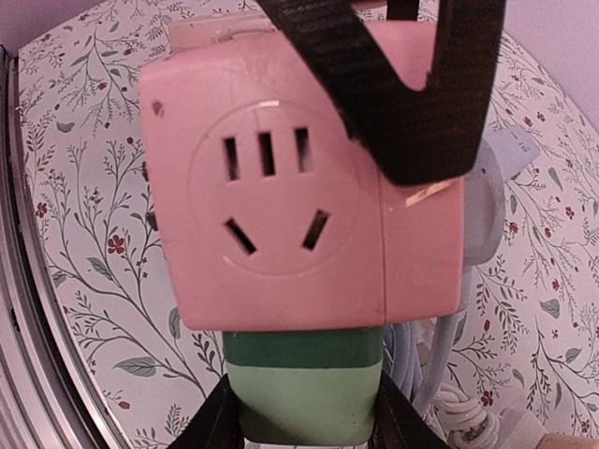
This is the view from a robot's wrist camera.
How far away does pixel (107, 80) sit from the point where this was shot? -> I'd estimate 27.6 cm.
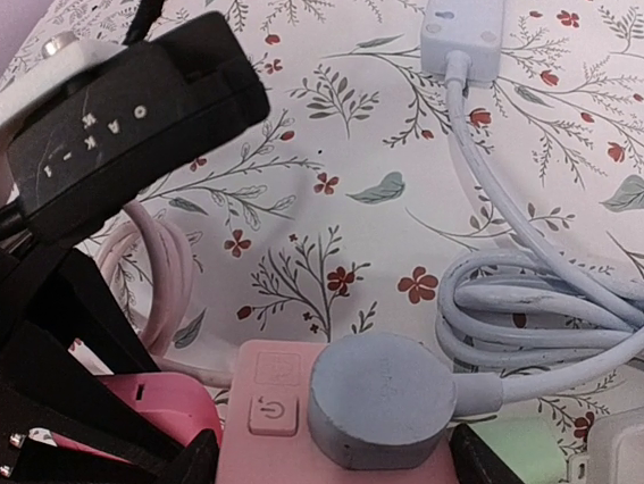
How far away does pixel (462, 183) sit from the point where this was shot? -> I'd estimate 17.6 cm.
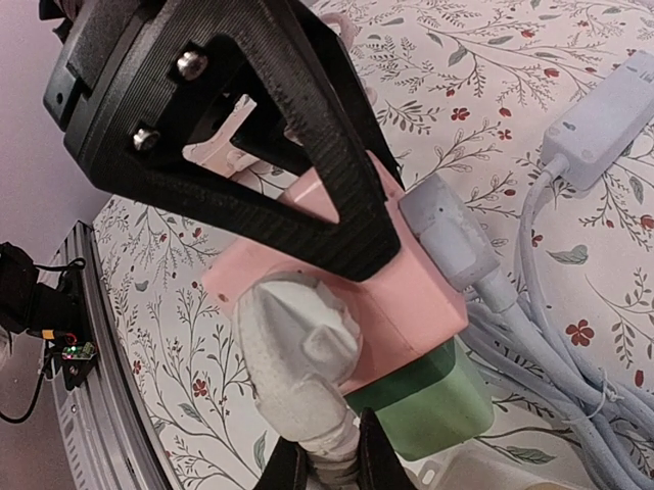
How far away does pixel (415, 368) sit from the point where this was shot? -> I'd estimate 10.0 cm.
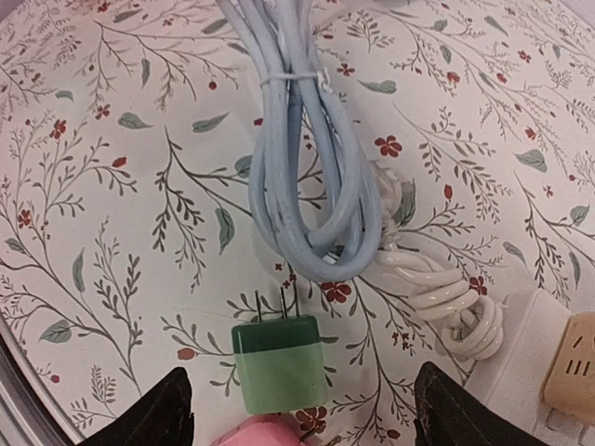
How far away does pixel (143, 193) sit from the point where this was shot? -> I'd estimate 18.4 cm.
